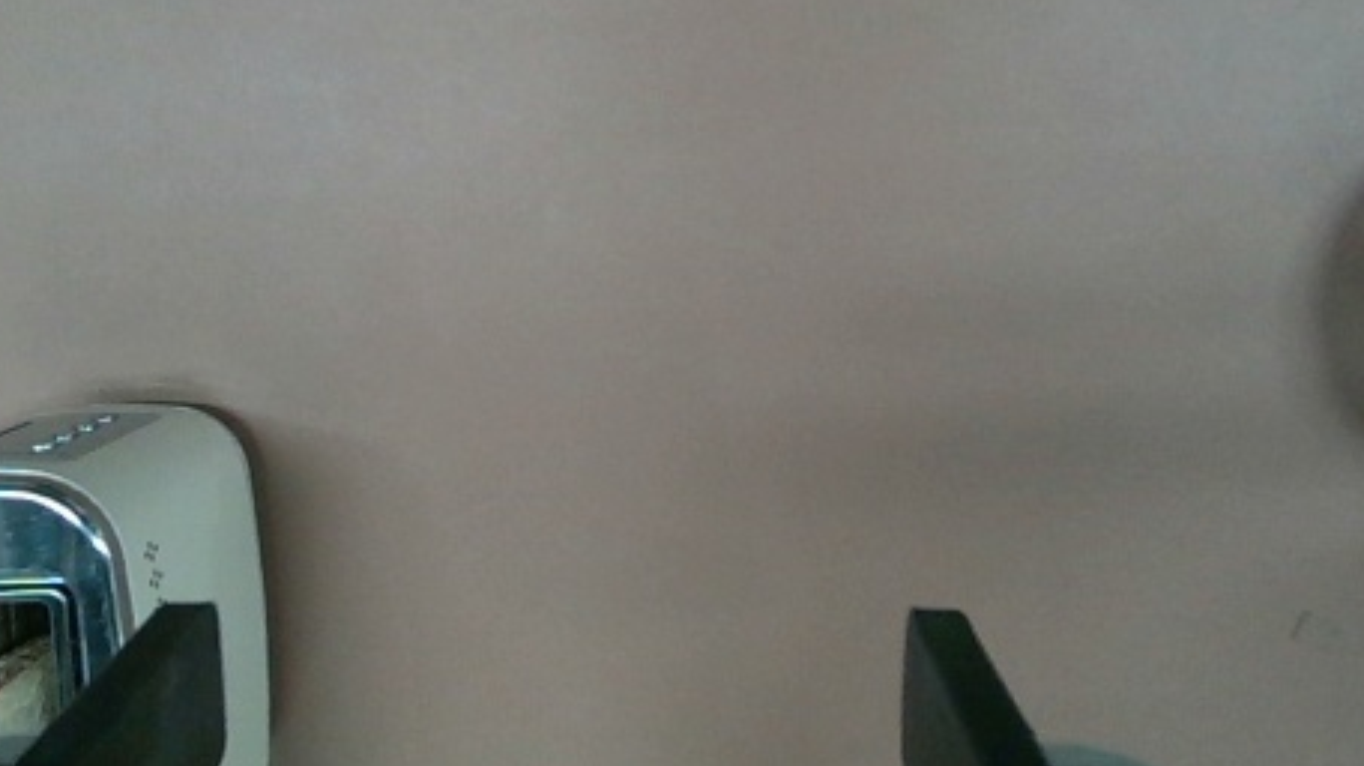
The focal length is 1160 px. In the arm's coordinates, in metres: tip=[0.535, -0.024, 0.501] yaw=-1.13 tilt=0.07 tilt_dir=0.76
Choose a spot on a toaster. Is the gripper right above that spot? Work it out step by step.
Toaster: pixel (28, 614)
Where the gripper would land: (638, 331)
Offset right in the image ≈ -0.272 m
Offset up in the image ≈ -0.108 m
Image right, in the arm's axes = (cos(yaw), sin(yaw)) = (cos(-1.13), sin(-1.13)) = (0.427, -0.904)
Image up, in the arm's axes = (-sin(yaw), cos(yaw)) = (0.904, 0.427)
Move = offset right × image right + offset up × image up = -0.272 × (0.427, -0.904) + (-0.108) × (0.904, 0.427) = (-0.214, 0.200) m
Goal = tip + move = (0.535, -0.024) + (-0.214, 0.200) = (0.321, 0.176) m
Distance to move = √((-0.214)² + 0.200²) = 0.293 m
Lined up (within 0.02 m)? 0.293 ≥ 0.02, so no
